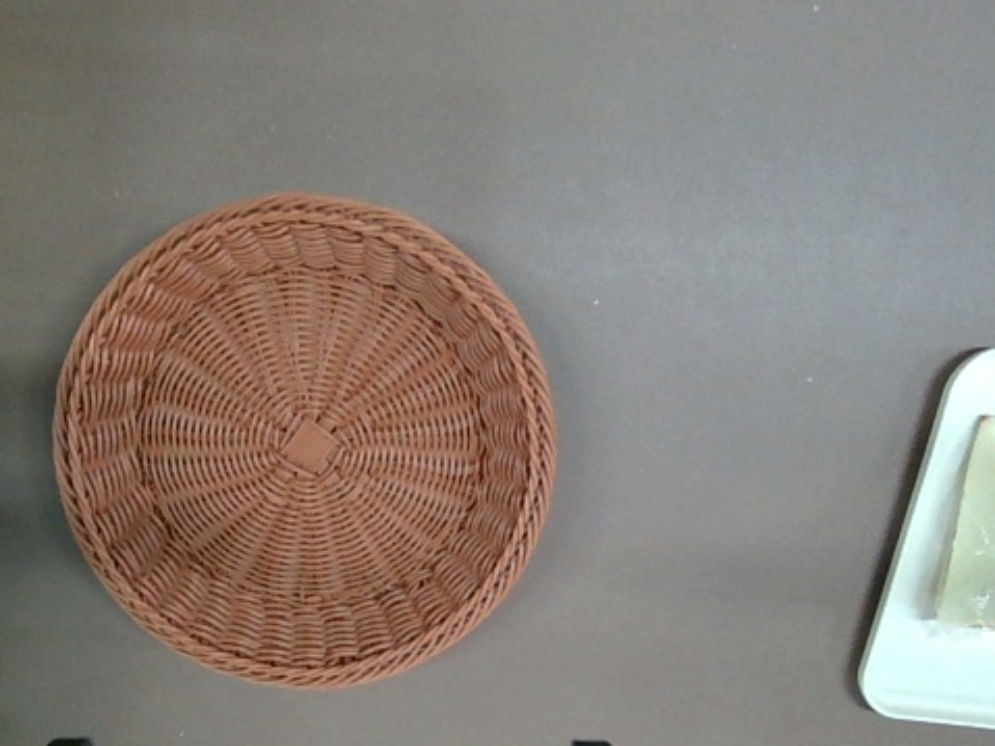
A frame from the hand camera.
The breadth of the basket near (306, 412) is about 11 inches.
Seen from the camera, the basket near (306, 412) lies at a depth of 20 inches.
